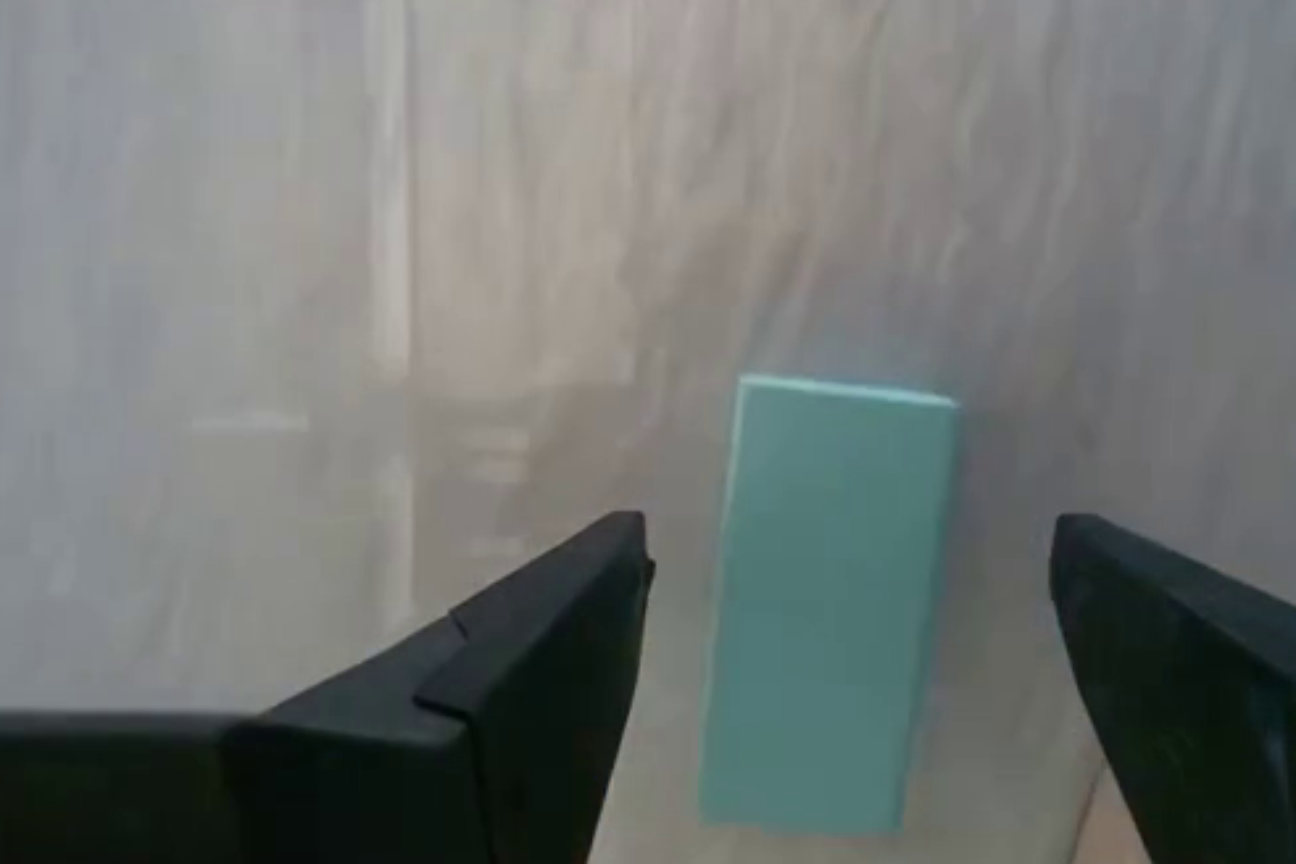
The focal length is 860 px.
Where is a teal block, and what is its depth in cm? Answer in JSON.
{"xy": [841, 454], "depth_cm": 11.7}
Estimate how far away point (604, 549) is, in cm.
9.2
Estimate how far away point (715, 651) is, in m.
0.120
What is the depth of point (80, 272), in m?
0.117
